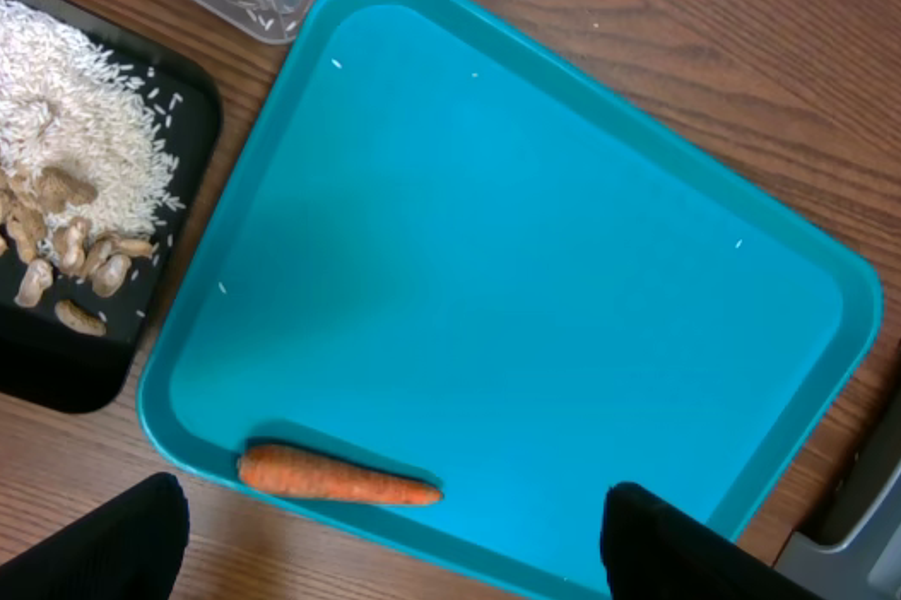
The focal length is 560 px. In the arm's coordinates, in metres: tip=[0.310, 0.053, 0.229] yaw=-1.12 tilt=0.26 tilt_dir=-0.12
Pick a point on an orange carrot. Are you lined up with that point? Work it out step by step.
Orange carrot: at (286, 470)
Going straight down, the gripper lands at: (335, 270)
Offset right in the image ≈ -0.031 m
Offset up in the image ≈ -0.114 m
Image right, in the arm's axes = (cos(yaw), sin(yaw)) = (cos(-1.12), sin(-1.12)) = (0.436, -0.900)
Image up, in the arm's axes = (-sin(yaw), cos(yaw)) = (0.900, 0.436)
Move = offset right × image right + offset up × image up = -0.031 × (0.436, -0.900) + (-0.114) × (0.900, 0.436) = (-0.116, -0.022) m
Goal = tip + move = (0.310, 0.053) + (-0.116, -0.022) = (0.194, 0.031) m
Length of the move = √((-0.116)² + (-0.022)²) = 0.118 m
Lined up (within 0.02 m)? 0.118 ≥ 0.02, so no
